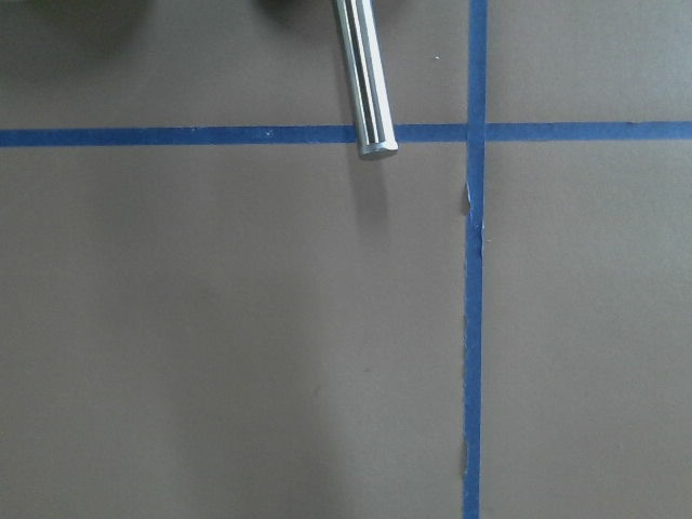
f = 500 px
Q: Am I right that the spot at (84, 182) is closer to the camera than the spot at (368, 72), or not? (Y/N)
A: N.
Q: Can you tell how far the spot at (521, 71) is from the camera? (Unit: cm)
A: 28.0 cm.
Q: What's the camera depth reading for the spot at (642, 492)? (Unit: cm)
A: 30.1 cm.
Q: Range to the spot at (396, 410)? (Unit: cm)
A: 29.9 cm.
